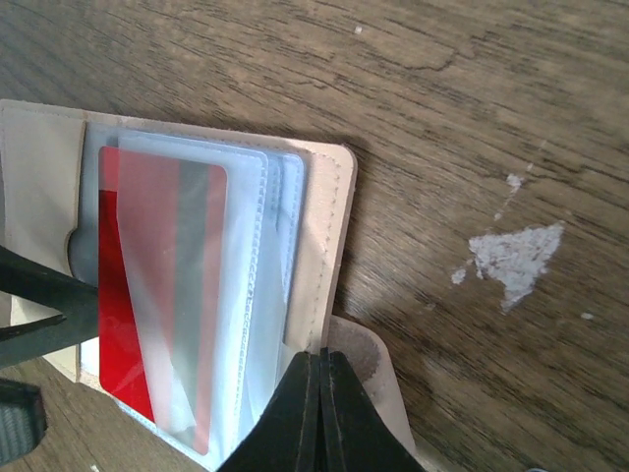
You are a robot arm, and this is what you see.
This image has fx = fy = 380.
Is the distance from the camera to the surface at (420,298) smaller than the distance from the camera to the surface at (162,260)?
yes

Judge whether the surface at (502,450) lies more than 4 centimetres away from the camera.
yes

How far are the surface at (162,260) and the surface at (487,100) from each other?
9.1 centimetres

What's the difference between how far the surface at (201,446) is and how far the surface at (378,244) is from the camera?
2.4 centimetres

Camera-to-surface at (487,100) range?
7.5 centimetres

Depth of the surface at (158,249) from the viewer?
10.9 centimetres

